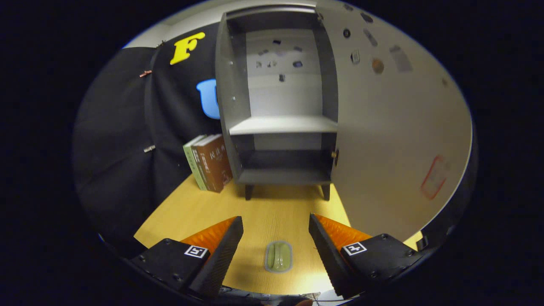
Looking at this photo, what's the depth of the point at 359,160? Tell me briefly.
The camera sees the point at 359,160 at a depth of 26.3 cm.
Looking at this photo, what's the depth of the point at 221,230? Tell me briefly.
The camera sees the point at 221,230 at a depth of 10.1 cm.
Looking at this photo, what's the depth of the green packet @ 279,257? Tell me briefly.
The camera sees the green packet @ 279,257 at a depth of 28.5 cm.
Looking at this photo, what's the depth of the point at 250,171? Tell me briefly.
The camera sees the point at 250,171 at a depth of 55.4 cm.
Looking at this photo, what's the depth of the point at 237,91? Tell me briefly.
The camera sees the point at 237,91 at a depth of 50.7 cm.
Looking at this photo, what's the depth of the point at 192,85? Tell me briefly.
The camera sees the point at 192,85 at a depth of 67.3 cm.
